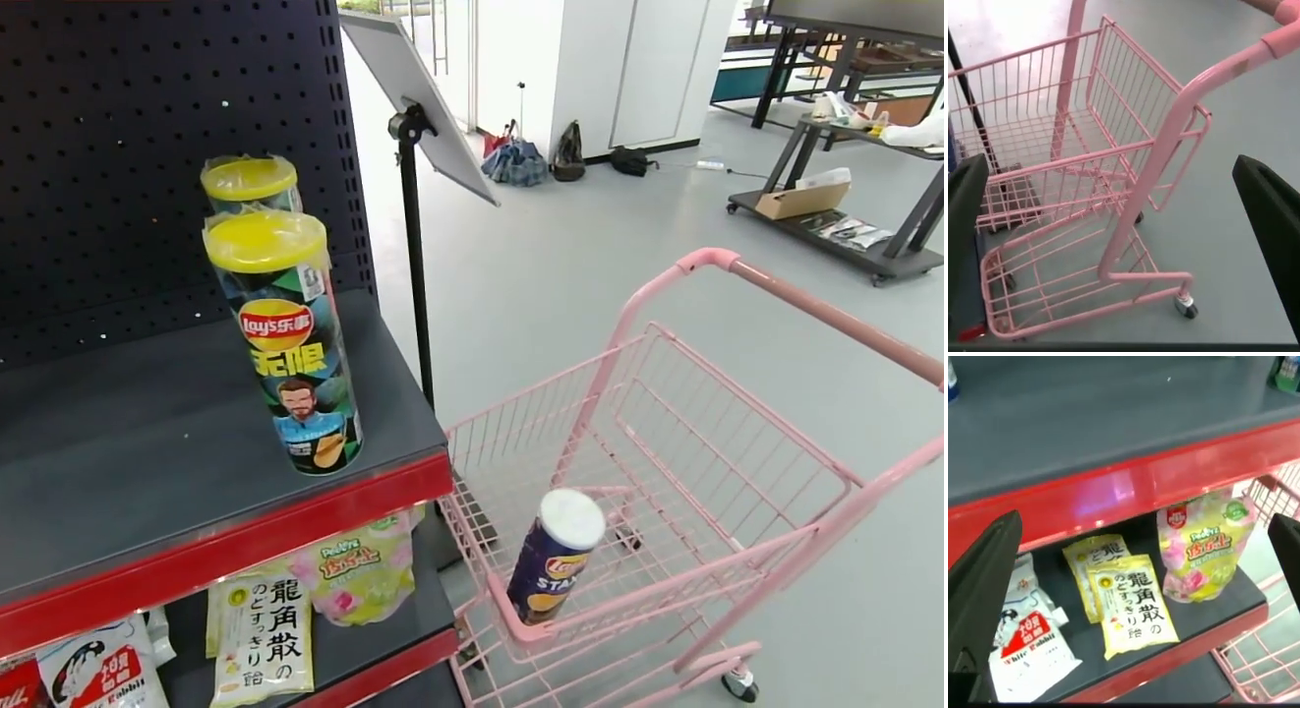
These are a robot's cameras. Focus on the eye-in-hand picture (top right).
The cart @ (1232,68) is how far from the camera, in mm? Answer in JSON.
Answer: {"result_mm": 403}
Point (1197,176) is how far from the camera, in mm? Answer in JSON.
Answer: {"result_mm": 1463}
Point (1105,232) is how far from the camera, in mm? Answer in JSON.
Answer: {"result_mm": 1205}
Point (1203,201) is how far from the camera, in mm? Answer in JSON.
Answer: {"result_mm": 1374}
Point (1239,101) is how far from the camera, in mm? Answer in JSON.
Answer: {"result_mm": 1908}
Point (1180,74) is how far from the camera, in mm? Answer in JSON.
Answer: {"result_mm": 2139}
